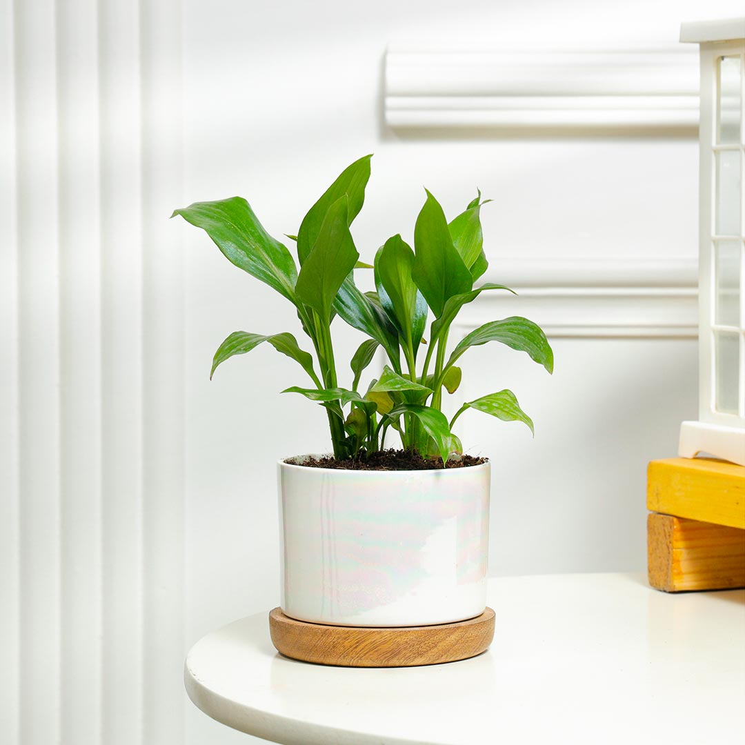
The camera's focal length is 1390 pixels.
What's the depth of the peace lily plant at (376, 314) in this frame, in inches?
Around 31.4 in
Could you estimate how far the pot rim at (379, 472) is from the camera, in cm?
Around 74.4 cm
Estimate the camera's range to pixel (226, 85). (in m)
Around 1.101 m
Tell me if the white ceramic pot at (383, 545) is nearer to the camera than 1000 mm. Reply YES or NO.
YES
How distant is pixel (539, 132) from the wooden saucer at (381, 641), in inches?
Around 20.2 in
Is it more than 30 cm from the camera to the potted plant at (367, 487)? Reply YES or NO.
YES
